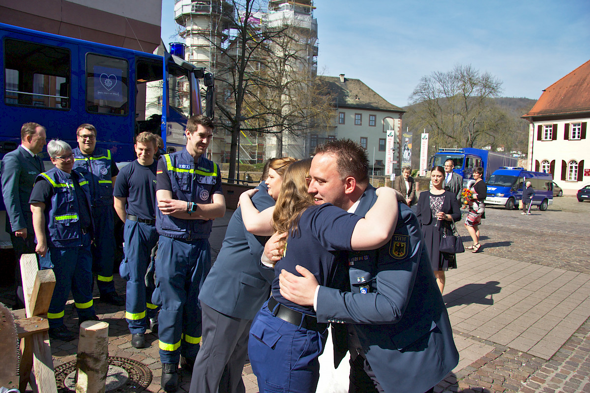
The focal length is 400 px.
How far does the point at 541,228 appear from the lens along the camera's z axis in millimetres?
14797

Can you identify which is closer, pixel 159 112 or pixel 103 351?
pixel 103 351

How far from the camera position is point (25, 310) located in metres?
2.62

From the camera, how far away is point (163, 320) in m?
3.20

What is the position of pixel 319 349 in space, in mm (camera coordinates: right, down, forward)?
(117, 736, 1899)

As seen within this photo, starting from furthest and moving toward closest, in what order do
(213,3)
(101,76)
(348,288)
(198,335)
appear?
1. (213,3)
2. (101,76)
3. (198,335)
4. (348,288)

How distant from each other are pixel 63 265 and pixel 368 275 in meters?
3.60

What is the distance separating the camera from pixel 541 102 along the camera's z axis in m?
45.7

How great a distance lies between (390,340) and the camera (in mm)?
1770

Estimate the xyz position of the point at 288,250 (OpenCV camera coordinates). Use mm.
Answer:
(-28, 249, 1836)

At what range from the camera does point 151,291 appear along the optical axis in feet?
14.3

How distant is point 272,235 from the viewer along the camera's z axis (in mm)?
2162

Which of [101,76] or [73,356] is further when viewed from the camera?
[101,76]

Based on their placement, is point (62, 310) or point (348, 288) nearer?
point (348, 288)

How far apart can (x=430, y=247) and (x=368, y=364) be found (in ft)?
11.5

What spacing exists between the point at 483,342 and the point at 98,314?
449cm

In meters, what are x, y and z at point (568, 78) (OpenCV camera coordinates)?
(31.14, -13.43, 45.06)

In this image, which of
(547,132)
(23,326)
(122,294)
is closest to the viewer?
(23,326)

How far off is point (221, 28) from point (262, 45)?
6.67 metres

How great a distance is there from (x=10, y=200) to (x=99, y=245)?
1.11 meters

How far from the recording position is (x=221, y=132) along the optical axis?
4847 cm

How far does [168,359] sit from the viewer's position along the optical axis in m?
3.17

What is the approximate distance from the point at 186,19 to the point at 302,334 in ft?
153
